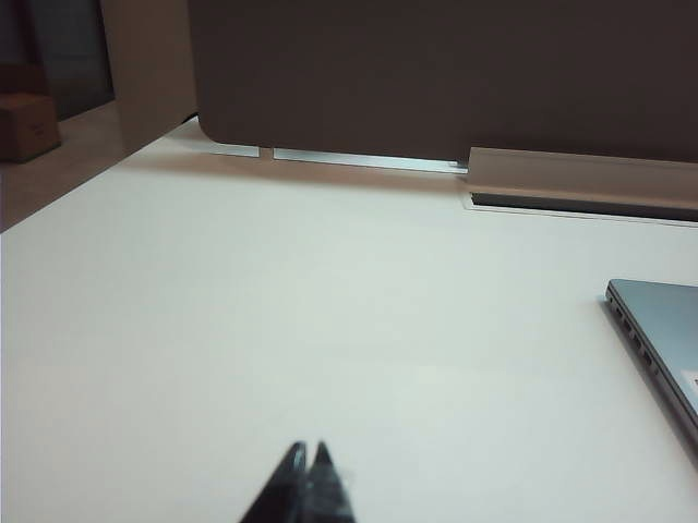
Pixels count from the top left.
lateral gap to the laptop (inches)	right: 9.9
